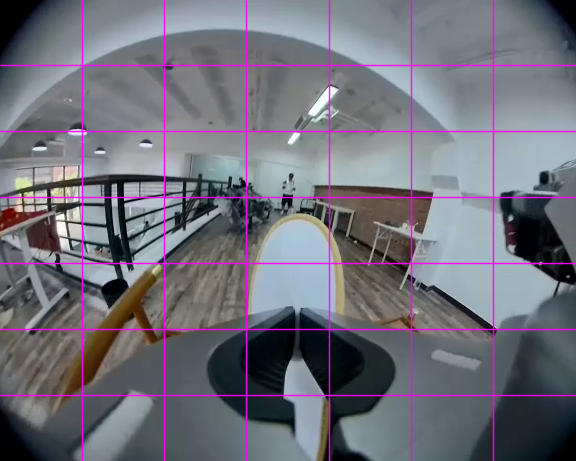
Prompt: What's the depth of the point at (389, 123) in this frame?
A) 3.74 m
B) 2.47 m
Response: B) 2.47 m

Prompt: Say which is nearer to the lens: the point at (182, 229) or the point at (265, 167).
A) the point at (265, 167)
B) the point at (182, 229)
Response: B) the point at (182, 229)

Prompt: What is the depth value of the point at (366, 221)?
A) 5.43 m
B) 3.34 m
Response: B) 3.34 m

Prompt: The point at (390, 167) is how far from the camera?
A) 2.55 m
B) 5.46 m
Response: A) 2.55 m

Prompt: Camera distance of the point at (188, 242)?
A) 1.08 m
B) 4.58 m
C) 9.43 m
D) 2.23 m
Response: D) 2.23 m

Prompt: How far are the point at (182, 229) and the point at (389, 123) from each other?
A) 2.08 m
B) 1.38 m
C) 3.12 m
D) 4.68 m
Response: D) 4.68 m

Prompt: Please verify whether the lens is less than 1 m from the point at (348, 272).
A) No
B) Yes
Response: A) No

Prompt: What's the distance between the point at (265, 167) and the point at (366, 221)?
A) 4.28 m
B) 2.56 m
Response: A) 4.28 m

